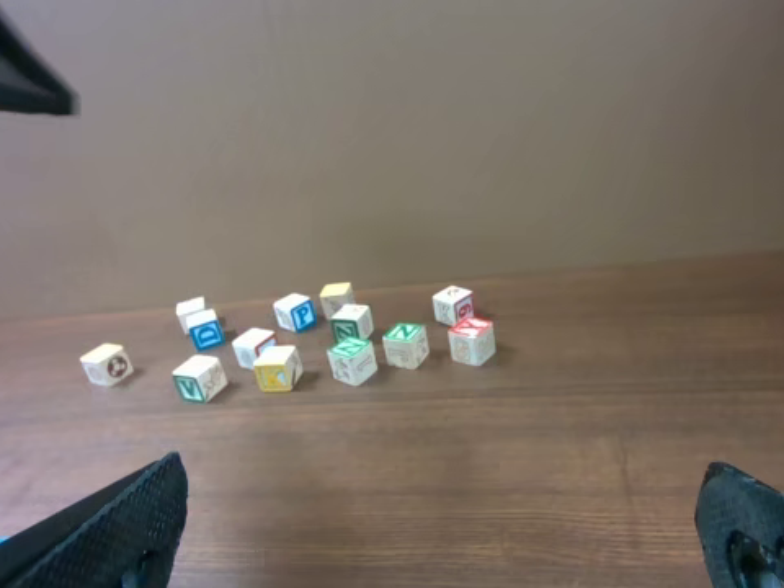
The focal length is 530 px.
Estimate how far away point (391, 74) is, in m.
0.55
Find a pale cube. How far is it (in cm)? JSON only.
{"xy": [351, 356], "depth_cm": 45.7}
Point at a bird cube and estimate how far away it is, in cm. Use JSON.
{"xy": [108, 366], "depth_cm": 52.0}
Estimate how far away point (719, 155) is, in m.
0.56
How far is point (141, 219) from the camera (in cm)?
65.1
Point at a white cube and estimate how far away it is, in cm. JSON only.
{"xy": [257, 340], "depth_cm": 50.4}
